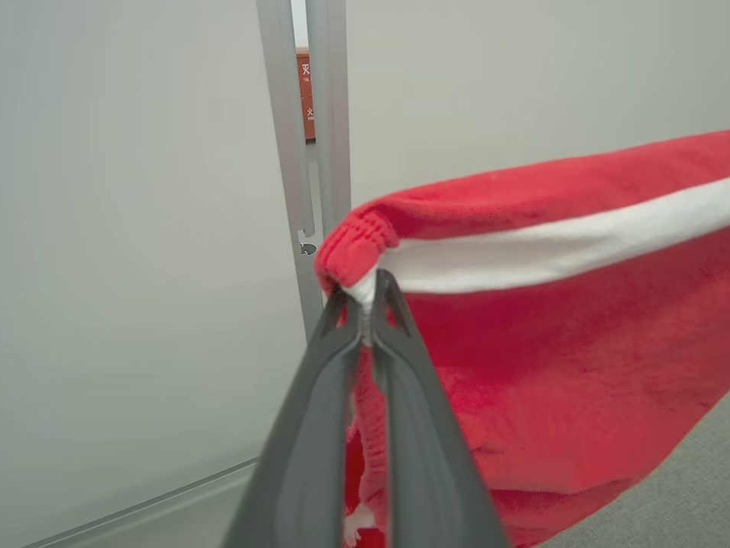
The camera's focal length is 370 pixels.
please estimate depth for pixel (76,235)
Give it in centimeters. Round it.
Depth: 36 cm.
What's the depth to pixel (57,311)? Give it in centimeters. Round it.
39 cm.
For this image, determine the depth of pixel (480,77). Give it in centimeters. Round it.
About 42 cm.
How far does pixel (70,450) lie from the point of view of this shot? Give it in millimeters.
Pixel (70,450) sits about 488 mm away.
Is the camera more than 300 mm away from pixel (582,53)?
yes
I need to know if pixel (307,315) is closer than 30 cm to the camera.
no
